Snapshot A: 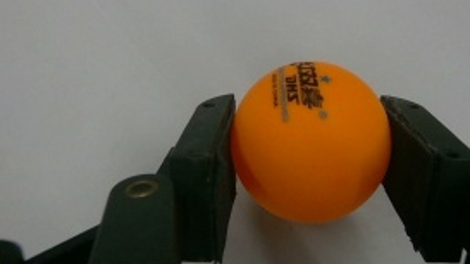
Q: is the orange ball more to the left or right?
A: Right
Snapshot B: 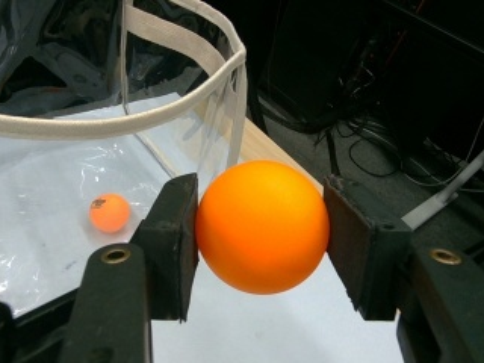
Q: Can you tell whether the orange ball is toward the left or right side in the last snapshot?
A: Left
